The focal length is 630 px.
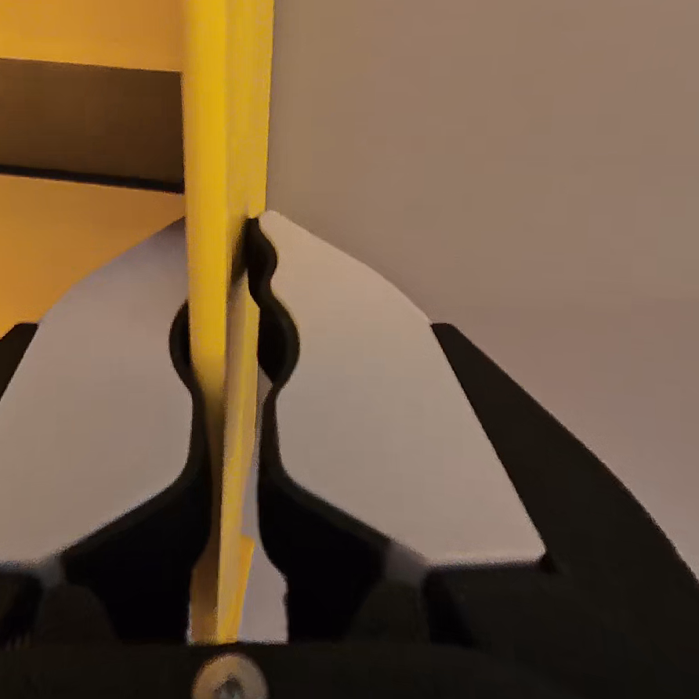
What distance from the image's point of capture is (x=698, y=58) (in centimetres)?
15.2

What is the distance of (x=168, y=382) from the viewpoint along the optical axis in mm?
84

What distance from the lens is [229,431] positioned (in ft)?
0.417

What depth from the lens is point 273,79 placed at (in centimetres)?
15.9

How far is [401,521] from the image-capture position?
7.3 centimetres

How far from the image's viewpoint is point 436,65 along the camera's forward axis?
6.12 inches

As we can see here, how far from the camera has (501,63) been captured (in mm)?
155

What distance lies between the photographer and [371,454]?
80mm

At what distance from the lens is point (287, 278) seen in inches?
4.14
